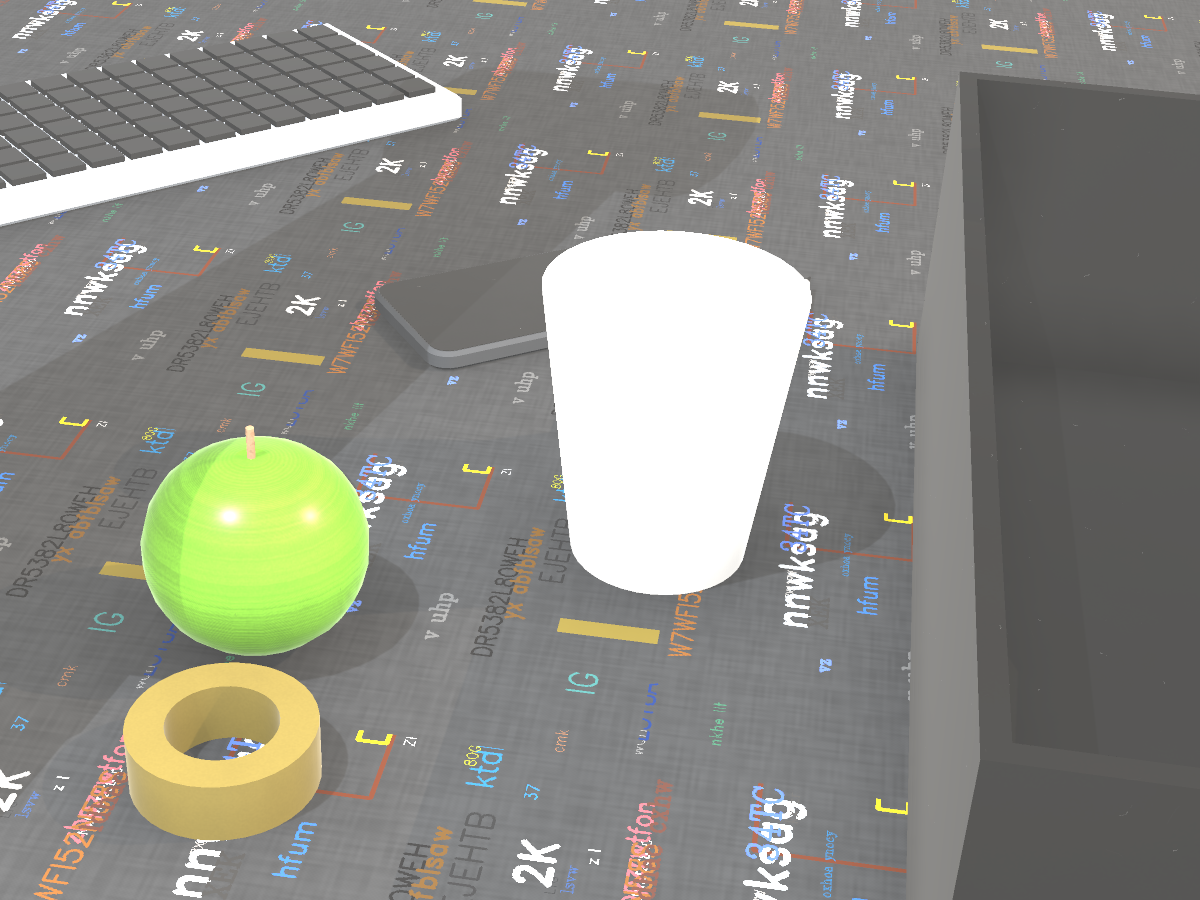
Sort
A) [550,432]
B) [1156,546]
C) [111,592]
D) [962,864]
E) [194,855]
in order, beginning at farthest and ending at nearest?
1. [550,432]
2. [1156,546]
3. [111,592]
4. [194,855]
5. [962,864]

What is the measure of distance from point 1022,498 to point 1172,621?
0.261ft

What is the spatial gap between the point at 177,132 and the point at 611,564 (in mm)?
389

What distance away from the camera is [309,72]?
964 mm

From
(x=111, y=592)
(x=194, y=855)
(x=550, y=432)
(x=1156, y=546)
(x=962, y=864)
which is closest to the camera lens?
(x=962, y=864)

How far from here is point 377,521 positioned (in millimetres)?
646

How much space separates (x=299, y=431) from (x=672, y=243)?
164 millimetres

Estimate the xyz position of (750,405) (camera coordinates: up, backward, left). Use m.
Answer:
(0.014, -0.577, -0.046)

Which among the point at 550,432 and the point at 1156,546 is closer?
the point at 1156,546

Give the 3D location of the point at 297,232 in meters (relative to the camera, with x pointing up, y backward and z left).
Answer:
(0.097, -0.840, 0.135)

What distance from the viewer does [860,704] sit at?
0.573 m

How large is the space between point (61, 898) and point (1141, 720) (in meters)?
0.316

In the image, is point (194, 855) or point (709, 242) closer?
point (194, 855)

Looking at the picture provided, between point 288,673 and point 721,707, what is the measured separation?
13.2 cm

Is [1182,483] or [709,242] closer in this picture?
[709,242]

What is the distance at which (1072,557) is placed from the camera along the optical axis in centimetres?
64.2

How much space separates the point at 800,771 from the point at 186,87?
547 millimetres

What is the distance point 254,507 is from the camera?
0.544 m

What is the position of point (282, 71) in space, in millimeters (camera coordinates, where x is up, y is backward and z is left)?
(195, -966, 163)

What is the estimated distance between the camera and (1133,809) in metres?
0.370

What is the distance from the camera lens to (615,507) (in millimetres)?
599

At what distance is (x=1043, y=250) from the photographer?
733mm

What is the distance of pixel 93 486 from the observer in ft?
2.153
